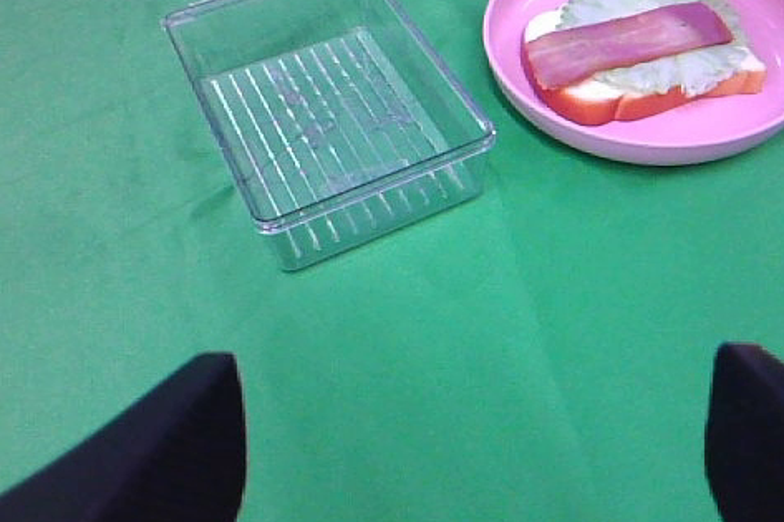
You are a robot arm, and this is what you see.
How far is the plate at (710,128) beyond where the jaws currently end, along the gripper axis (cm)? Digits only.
37.2
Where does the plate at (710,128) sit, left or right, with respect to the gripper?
right
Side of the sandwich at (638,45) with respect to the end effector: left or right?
right
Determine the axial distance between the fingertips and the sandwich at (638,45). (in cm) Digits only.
39.9
